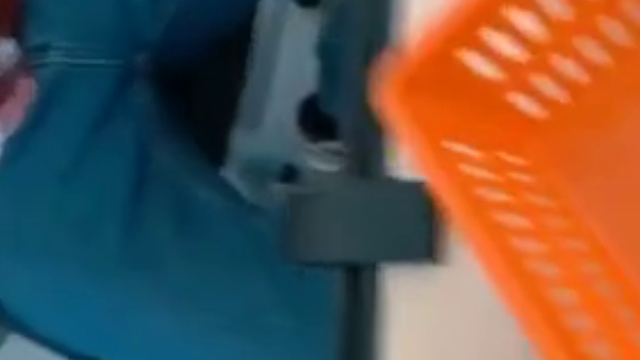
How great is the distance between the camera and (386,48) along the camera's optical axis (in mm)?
240

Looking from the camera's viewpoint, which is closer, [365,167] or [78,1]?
[365,167]

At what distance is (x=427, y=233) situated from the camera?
21.5cm

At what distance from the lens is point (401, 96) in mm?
171

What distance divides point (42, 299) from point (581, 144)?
1.558ft

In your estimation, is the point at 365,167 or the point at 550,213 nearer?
the point at 550,213

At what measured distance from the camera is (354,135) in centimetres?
24.0

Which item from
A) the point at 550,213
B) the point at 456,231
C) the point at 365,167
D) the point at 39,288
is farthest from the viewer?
the point at 39,288

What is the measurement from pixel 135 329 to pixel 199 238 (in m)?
0.08

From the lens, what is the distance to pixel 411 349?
21.8 cm

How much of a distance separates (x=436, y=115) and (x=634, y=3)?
2.30 inches

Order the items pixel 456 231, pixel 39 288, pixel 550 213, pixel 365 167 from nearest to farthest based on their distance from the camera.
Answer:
1. pixel 550 213
2. pixel 456 231
3. pixel 365 167
4. pixel 39 288

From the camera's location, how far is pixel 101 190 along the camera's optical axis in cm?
56.3

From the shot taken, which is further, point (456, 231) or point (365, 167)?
point (365, 167)

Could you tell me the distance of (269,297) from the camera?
50.9 centimetres

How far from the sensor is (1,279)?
1.890ft

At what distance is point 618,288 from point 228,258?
0.38 m

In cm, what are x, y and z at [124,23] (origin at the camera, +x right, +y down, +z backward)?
(-13.9, -11.1, -58.4)

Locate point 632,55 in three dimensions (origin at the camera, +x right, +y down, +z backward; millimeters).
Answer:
(83, -34, -192)

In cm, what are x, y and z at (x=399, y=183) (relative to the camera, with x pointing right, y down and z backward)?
(2.4, 0.1, -22.1)

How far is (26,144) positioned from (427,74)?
0.46 meters

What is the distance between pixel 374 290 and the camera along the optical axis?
0.751 ft
